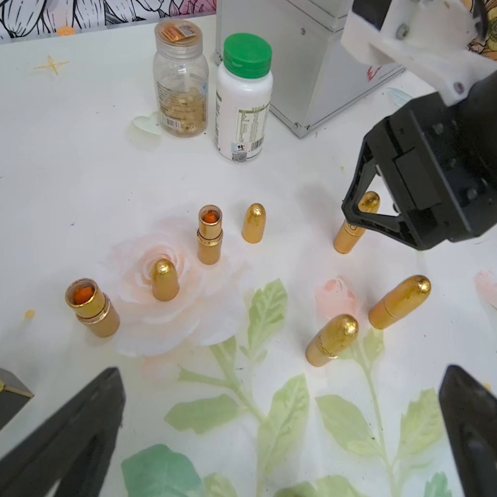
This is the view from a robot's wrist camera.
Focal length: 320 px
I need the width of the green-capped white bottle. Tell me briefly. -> Roughly 0.048m.
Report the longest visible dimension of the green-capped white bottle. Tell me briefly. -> 0.112m.
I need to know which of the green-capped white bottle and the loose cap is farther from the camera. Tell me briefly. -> The green-capped white bottle, it's more distant.
